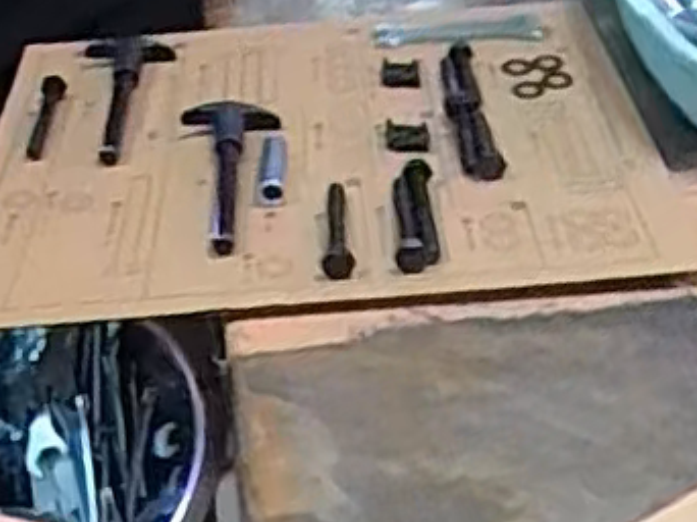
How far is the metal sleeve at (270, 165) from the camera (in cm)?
62.5
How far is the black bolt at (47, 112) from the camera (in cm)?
68.6
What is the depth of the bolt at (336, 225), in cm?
57.0
